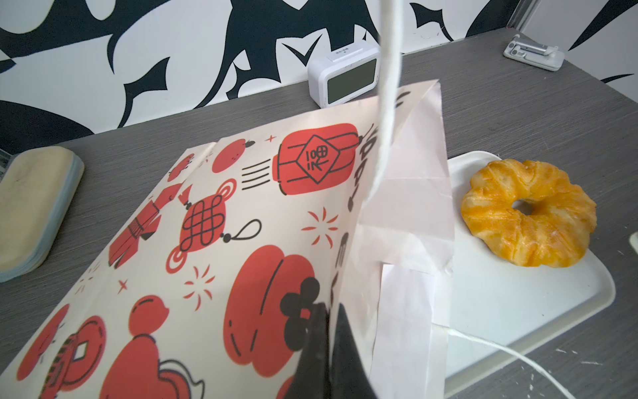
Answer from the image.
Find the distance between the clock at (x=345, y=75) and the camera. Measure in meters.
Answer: I'd say 0.389 m.
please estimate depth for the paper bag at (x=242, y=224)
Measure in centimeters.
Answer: Its depth is about 16.0 cm.
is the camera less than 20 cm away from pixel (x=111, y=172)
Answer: No
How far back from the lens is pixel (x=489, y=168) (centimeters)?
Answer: Roughly 29.7 cm from the viewpoint.
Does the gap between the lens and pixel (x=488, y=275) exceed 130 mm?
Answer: Yes
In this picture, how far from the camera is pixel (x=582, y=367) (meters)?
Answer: Pixel (x=582, y=367) sits about 0.225 m away.
